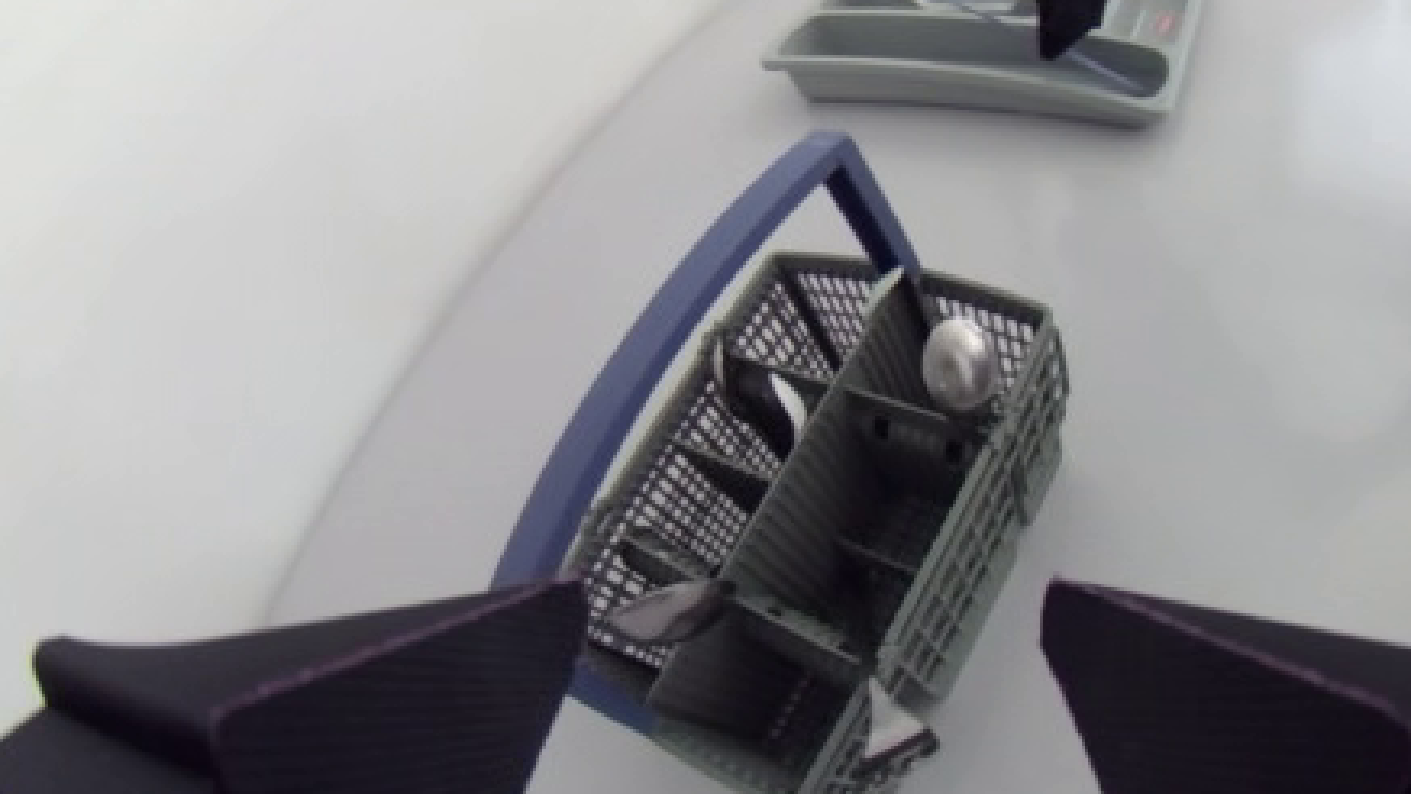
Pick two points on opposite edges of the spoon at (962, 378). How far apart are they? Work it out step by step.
Real size ≈ 3.6 cm
Edges: (944, 320), (974, 412)
Apparent size = √((974 - 944)² + (412 - 320)²) = 97 px
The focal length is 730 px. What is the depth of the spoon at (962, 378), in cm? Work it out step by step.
Distance = focal length · real size / apparent size = 730 · 3.6 / 97 = 27.1 cm
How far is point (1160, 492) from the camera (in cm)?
34.8
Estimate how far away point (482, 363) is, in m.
0.611
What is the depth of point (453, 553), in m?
0.506
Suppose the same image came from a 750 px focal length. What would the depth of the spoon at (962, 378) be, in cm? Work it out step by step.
Distance = focal length · real size / apparent size = 750 · 3.6 / 97 = 27.8 cm
